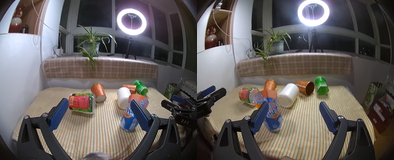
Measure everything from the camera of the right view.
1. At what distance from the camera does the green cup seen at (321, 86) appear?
roughly 34.1 centimetres
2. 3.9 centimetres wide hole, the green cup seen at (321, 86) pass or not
no
